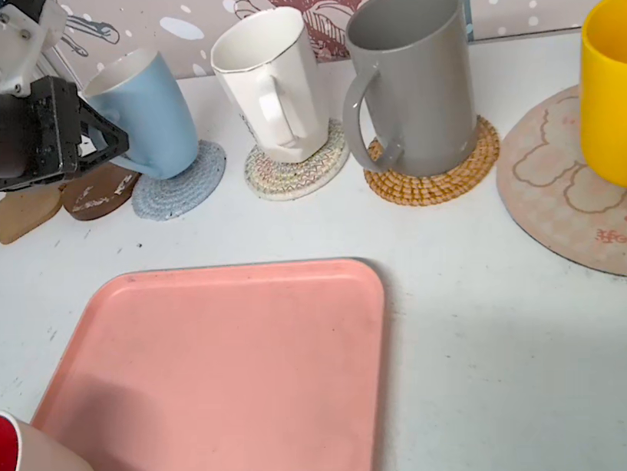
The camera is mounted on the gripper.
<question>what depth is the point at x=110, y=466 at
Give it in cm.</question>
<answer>35.8 centimeters</answer>
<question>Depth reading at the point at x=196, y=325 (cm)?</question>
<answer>41.0 centimeters</answer>
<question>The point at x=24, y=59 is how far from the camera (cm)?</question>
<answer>36.2 centimeters</answer>
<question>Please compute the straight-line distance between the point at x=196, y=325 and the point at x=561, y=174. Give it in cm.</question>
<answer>29.1 centimeters</answer>
